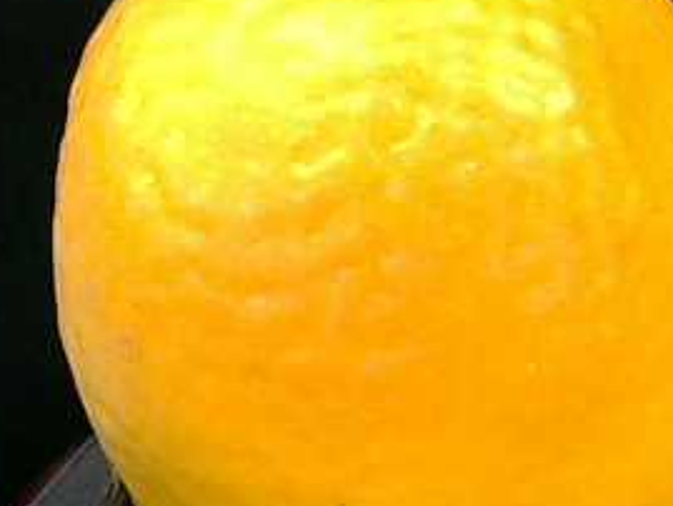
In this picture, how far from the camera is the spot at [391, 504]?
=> about 69 millimeters
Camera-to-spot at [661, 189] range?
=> about 70 millimeters
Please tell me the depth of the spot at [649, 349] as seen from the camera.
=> about 69 millimeters
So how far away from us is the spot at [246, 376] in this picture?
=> about 69 millimeters
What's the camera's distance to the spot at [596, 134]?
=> about 68 millimeters
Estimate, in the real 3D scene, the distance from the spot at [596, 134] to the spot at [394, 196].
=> about 15 millimeters
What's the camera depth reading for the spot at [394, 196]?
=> about 66 millimeters
